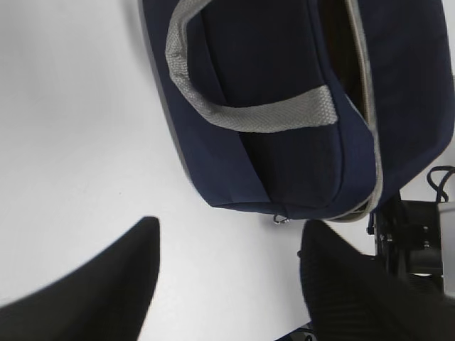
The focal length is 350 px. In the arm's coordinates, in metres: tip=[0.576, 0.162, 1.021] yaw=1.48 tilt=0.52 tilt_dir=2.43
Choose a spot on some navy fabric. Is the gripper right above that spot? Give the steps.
Navy fabric: at (405, 30)
Spot straight below the gripper: (151, 200)
Offset right in the image ≈ 0.126 m
Offset up in the image ≈ 0.116 m
Image right, in the arm's axes = (cos(yaw), sin(yaw)) = (cos(1.48), sin(1.48)) = (0.091, 0.996)
Image up, in the arm's axes = (-sin(yaw), cos(yaw)) = (-0.996, 0.091)
Move = offset right × image right + offset up × image up = 0.126 × (0.091, 0.996) + 0.116 × (-0.996, 0.091) = (-0.104, 0.136) m
New position = tip + move = (0.576, 0.162) + (-0.104, 0.136) = (0.472, 0.298) m
Length of the move = √((-0.104)² + 0.136²) = 0.171 m
Lined up (within 0.02 m)? 0.171 ≥ 0.02, so no
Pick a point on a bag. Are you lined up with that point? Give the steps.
Bag: at (310, 106)
Spot straight below the gripper: (151, 200)
Offset right in the image ≈ 0.045 m
Offset up in the image ≈ 0.058 m
Image right, in the arm's axes = (cos(yaw), sin(yaw)) = (cos(1.48), sin(1.48)) = (0.091, 0.996)
Image up, in the arm's axes = (-sin(yaw), cos(yaw)) = (-0.996, 0.091)
Move = offset right × image right + offset up × image up = 0.045 × (0.091, 0.996) + 0.058 × (-0.996, 0.091) = (-0.054, 0.050) m
New position = tip + move = (0.576, 0.162) + (-0.054, 0.050) = (0.522, 0.212) m
Length of the move = √((-0.054)² + 0.050²) = 0.074 m
Lined up (within 0.02 m)? 0.074 ≥ 0.02, so no
